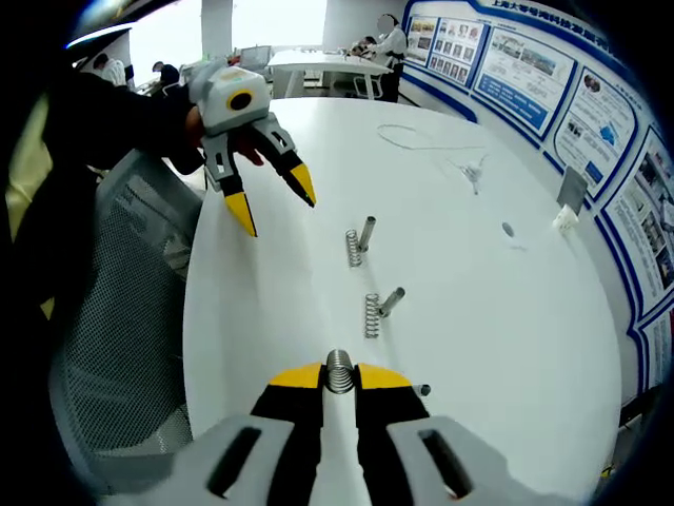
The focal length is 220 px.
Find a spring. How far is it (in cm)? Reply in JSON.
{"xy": [373, 316], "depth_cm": 25.1}
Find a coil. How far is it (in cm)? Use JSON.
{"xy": [352, 236], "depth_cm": 30.5}
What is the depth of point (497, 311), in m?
0.272
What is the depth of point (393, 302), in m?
0.220
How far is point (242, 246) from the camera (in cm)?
28.5
